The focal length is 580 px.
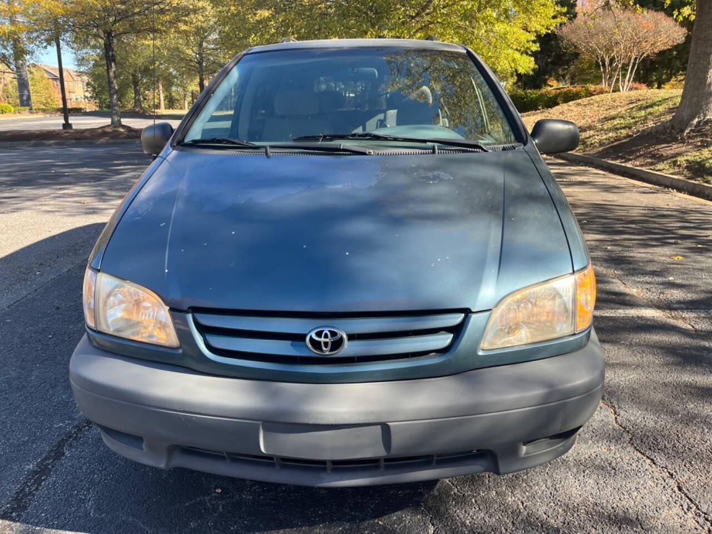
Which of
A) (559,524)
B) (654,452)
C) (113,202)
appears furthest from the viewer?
(113,202)

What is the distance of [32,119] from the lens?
34.3 metres

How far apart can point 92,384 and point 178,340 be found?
333 mm

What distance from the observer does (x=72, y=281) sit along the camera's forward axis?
192 inches

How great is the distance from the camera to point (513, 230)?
216cm

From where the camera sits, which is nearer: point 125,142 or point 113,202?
point 113,202

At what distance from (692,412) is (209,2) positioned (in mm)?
20623

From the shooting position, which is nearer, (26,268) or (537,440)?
(537,440)

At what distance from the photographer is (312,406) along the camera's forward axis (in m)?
1.78

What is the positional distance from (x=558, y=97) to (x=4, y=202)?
926 inches

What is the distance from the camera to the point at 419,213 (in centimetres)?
222

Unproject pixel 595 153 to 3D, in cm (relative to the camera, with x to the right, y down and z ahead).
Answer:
(548, -259, 1316)

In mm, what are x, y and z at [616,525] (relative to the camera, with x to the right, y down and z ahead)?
(960, 951, 2119)

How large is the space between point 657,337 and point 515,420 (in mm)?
2420

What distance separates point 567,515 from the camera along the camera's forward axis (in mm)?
2174

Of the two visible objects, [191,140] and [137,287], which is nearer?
[137,287]

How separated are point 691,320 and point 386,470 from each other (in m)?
3.13

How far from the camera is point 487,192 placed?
239 cm

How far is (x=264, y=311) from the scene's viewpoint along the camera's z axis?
1871mm

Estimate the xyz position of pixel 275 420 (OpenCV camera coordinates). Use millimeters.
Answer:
(-249, 474, 1779)

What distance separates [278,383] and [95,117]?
138 ft

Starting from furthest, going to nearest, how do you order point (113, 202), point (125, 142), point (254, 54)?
point (125, 142) > point (113, 202) > point (254, 54)

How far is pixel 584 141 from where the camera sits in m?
14.5
